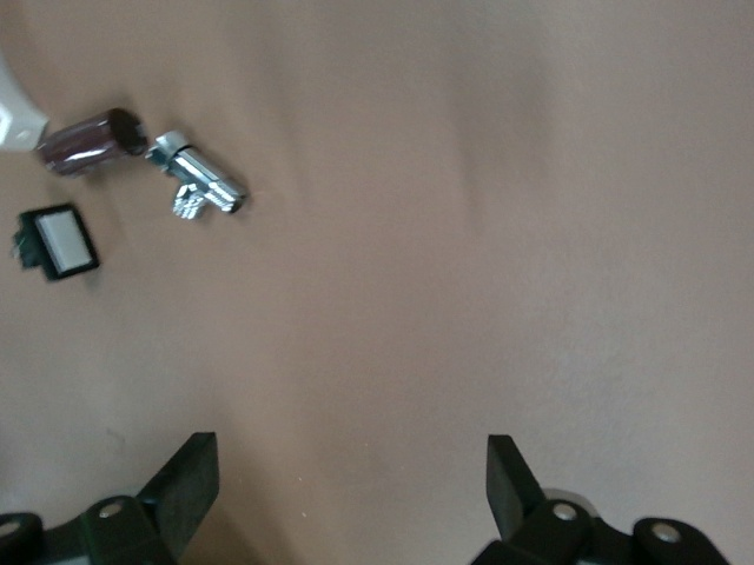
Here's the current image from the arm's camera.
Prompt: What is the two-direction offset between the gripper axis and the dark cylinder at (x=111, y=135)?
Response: left by 6.0 inches; up by 5.7 inches

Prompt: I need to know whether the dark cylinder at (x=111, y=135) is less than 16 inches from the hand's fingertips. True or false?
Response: true

